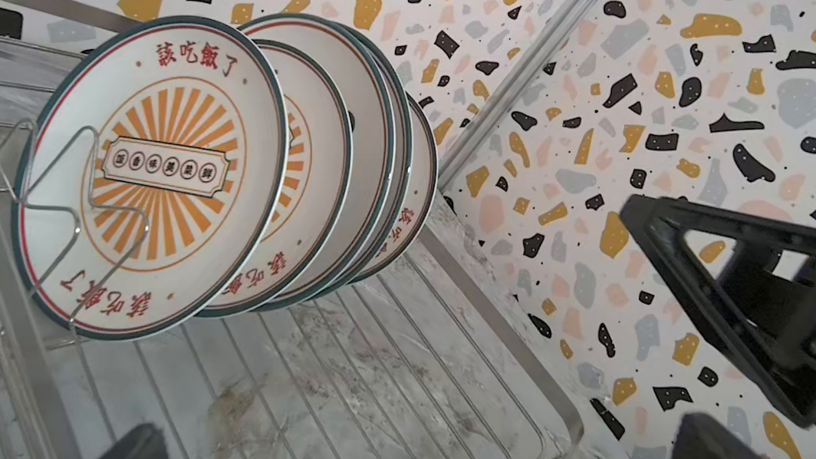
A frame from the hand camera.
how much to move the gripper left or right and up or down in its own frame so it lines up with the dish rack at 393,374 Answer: To line the gripper up with the dish rack at 393,374 in its own frame, it should move 0.020 m to the left and 0.279 m down.
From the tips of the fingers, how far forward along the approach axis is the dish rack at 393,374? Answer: Along where the gripper points, the separation between its tips and the dish rack at 393,374 is 0.270 m.
